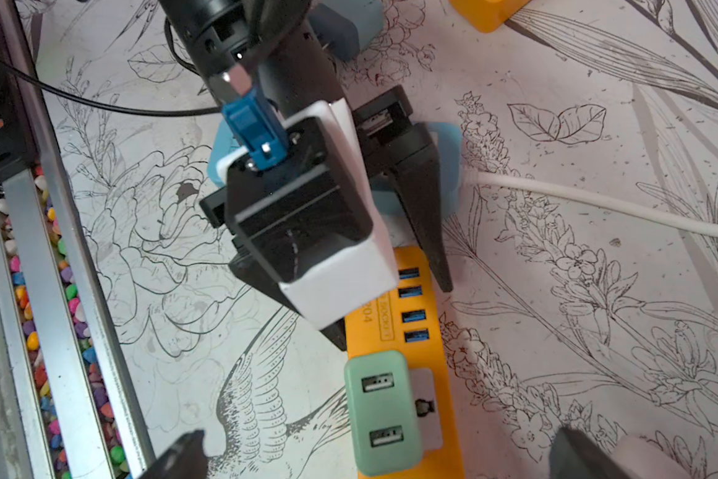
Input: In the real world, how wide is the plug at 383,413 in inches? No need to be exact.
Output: 1
